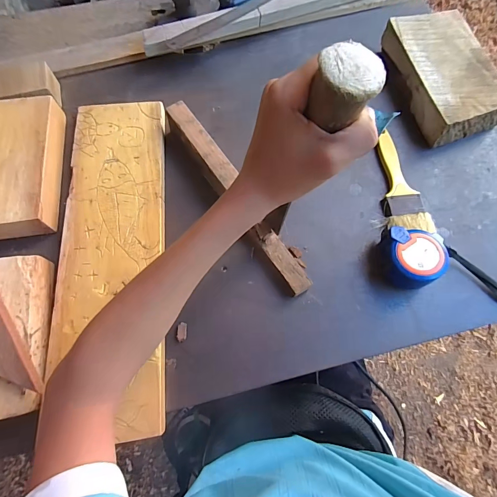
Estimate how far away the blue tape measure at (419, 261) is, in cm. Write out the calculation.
Edge pixels: (382, 257), (449, 257)
Real size parallel to the image plane ≈ 7.6 cm
Apparent size = 449 - 382 = 67 px
Focal length ≈ 330 px
Distance = focal length × real size / apparent size = 330 × 7.6 / 67 = 37.4 cm
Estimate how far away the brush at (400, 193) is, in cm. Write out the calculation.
Edge pixels: (384, 131), (435, 232)
Real size parallel to the image plane ≈ 14.6 cm
Apparent size = √((435 - 384)² + (232 - 131)²) = 113 px
Distance = focal length × real size / apparent size = 330 × 14.6 / 113 = 42.6 cm
